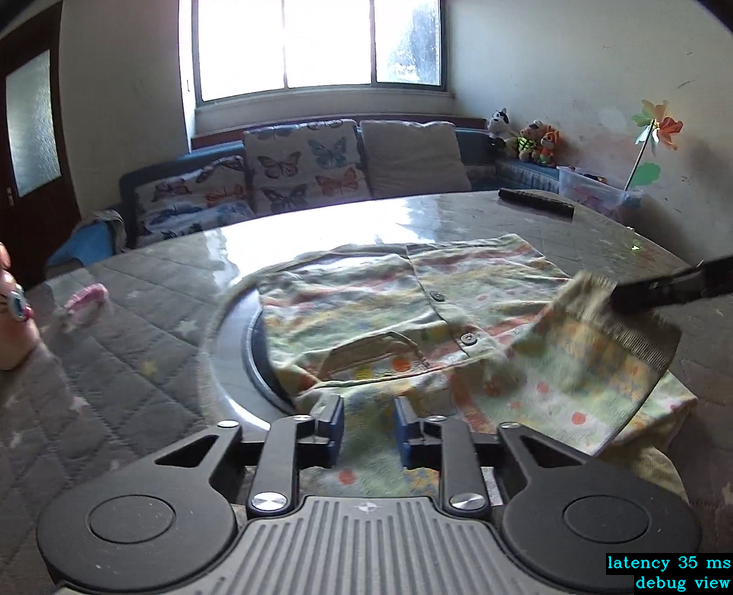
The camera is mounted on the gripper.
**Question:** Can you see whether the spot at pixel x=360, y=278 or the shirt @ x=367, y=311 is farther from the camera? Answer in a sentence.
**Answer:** The spot at pixel x=360, y=278 lies farther out.

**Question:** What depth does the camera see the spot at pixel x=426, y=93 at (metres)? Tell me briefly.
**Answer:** Depth: 2.36 m.

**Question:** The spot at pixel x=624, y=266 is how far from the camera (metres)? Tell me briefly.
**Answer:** 0.39 m from the camera.

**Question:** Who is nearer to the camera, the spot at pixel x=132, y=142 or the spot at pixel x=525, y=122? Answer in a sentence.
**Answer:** It's the spot at pixel x=132, y=142.

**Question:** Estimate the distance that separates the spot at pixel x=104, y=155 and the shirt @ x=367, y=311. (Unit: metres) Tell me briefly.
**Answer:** Best guess: 2.02 m.

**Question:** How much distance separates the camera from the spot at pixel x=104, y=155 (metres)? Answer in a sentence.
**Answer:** The spot at pixel x=104, y=155 sits about 1.31 m away.

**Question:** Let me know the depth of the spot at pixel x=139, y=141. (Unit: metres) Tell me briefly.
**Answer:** About 1.37 m.

